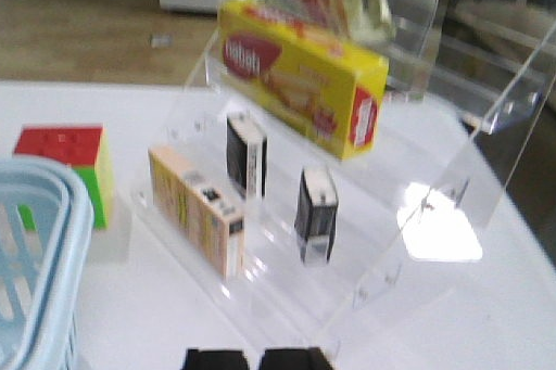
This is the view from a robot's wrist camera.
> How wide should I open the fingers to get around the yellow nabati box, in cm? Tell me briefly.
The yellow nabati box: about 8.8cm.
